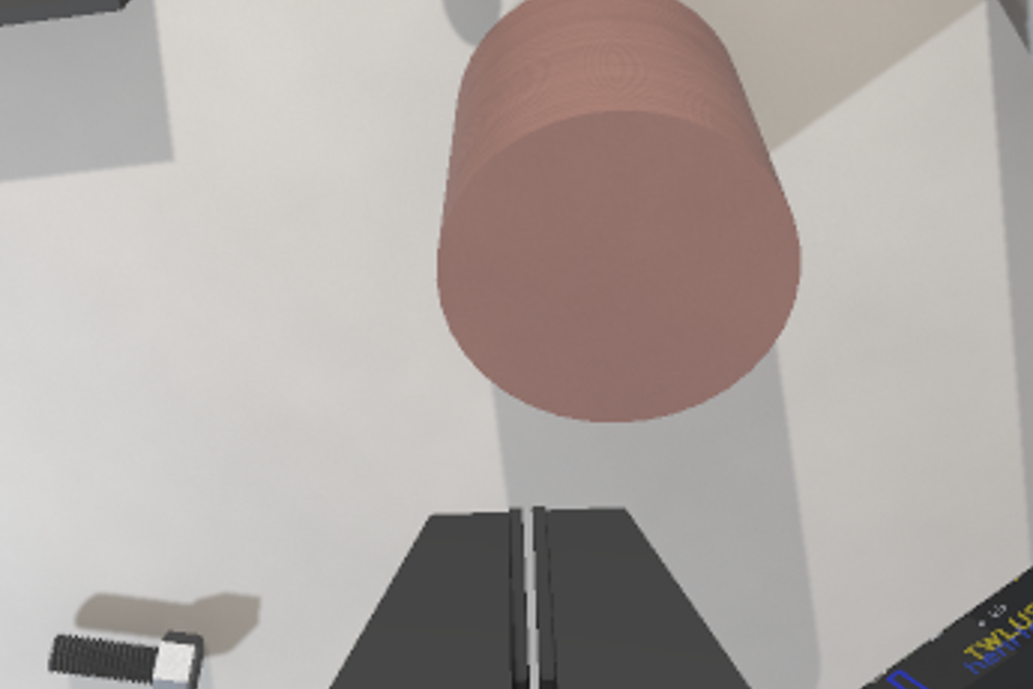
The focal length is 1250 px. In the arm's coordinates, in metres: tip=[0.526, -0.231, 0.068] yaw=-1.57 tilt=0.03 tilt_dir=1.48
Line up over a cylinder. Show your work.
Cylinder: at (612, 211)
Going straight down, the gripper lands at: (529, 177)
Gap right in the image ≈ 0.013 m
Gap up in the image ≈ -0.007 m
Image right, in the arm's axes = (cos(yaw), sin(yaw)) = (cos(-1.57), sin(-1.57)) = (0.001, -1.000)
Image up, in the arm's axes = (-sin(yaw), cos(yaw)) = (1.000, 0.001)
Move = gap right × image right + gap up × image up = 0.013 × (0.001, -1.000) + (-0.007) × (1.000, 0.001) = (-0.007, -0.013) m
Target = tip + move = (0.526, -0.231) + (-0.007, -0.013) = (0.519, -0.244) m
Distance to move = √((-0.007)² + (-0.013)²) = 0.015 m
Lined up before moving (within 0.02 m)? 0.015 < 0.02, so yes
